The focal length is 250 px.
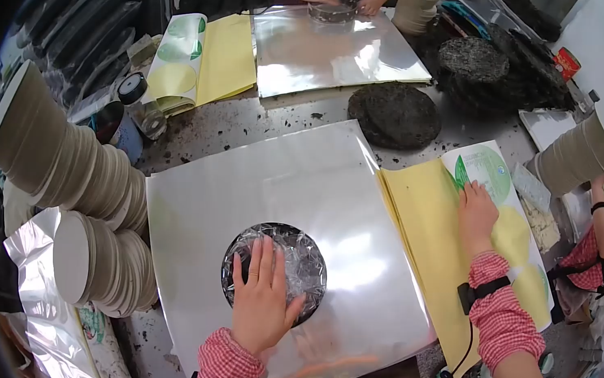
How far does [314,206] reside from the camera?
483mm

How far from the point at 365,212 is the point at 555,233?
1.791 ft

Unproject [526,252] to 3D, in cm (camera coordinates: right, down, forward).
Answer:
(49.2, 14.3, 37.9)

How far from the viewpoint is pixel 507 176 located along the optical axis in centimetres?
45.6

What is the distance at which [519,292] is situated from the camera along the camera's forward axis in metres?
0.34

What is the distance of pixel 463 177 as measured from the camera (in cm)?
48.0

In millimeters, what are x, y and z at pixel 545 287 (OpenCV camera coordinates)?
(571, 245, 351)

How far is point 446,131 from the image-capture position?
1.940 feet

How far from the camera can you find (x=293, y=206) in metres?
0.49

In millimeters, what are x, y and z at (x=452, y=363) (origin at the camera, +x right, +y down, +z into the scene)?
(277, 353, 341)

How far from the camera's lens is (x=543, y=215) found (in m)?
0.42

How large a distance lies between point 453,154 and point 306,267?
41.7 cm

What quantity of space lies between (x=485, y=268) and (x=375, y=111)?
1.394 feet

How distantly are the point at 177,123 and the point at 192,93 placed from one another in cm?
8.9

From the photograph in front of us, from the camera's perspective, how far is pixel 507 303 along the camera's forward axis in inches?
10.99

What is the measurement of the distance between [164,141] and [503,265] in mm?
825

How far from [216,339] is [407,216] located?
42.7 cm

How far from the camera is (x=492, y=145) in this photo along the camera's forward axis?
18.98 inches
